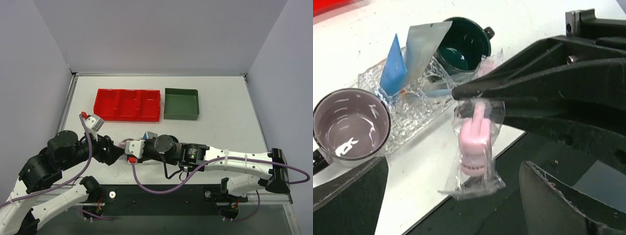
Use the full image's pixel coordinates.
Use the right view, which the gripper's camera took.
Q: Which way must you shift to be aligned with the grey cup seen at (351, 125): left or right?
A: Confirmed: left.
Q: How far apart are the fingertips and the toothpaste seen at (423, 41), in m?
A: Roughly 0.22m.
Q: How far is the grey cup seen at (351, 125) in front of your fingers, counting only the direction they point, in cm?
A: It's 18cm.
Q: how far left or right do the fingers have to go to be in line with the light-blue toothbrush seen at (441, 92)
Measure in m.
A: 0.03m left to line up with the light-blue toothbrush seen at (441, 92).
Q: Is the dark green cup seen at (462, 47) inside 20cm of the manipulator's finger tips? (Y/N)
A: N.
